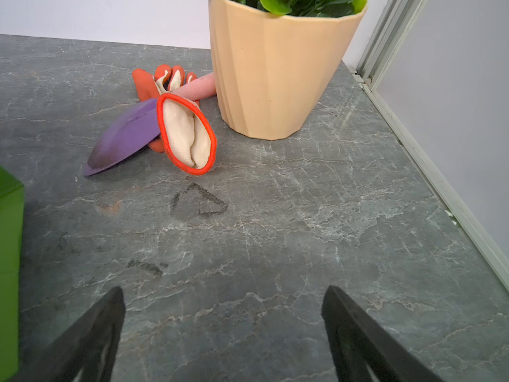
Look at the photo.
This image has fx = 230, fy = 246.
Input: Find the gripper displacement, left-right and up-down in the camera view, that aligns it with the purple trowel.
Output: 3.5 in left and 0.9 in up should do it.
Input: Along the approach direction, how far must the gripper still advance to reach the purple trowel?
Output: 6.0 in more.
